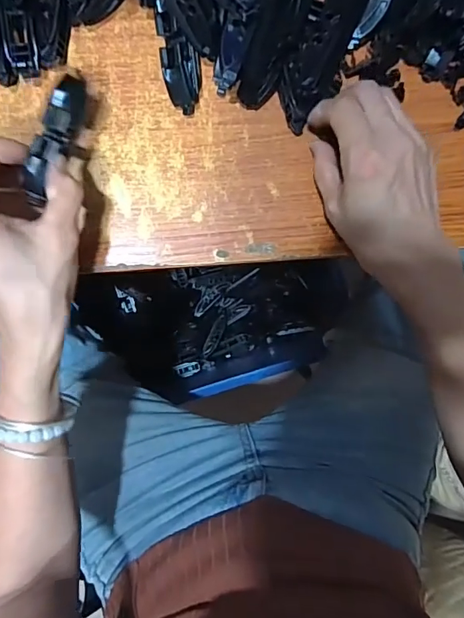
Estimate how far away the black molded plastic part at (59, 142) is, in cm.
27.0
